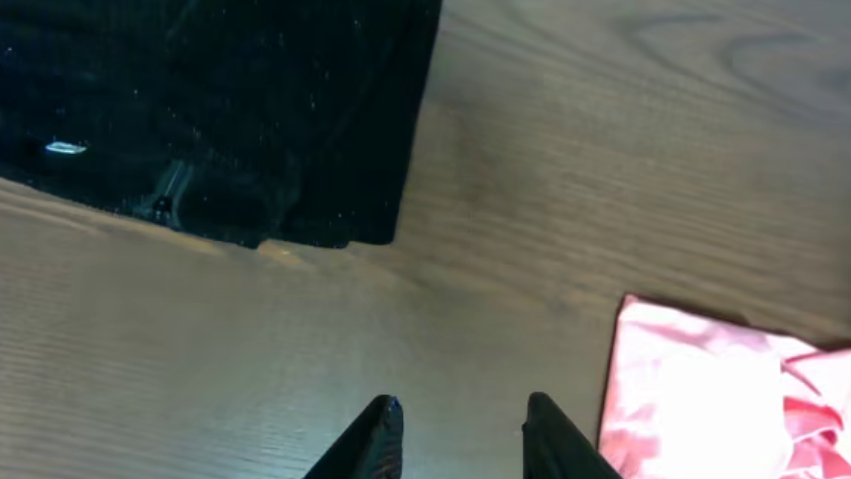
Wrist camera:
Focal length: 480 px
Which direction, right or left, takes the gripper farther from the black cloth located at (231, 89)? Format: JSON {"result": "right"}
Hey, is the pink cloth located at (755, 423) at most 70 cm away from the gripper's fingertips if you measure in a straight line? Format: JSON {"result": true}
Relative to the pink cloth located at (755, 423), is the black cloth located at (231, 89) up or down in the image? Format: JSON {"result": "up"}
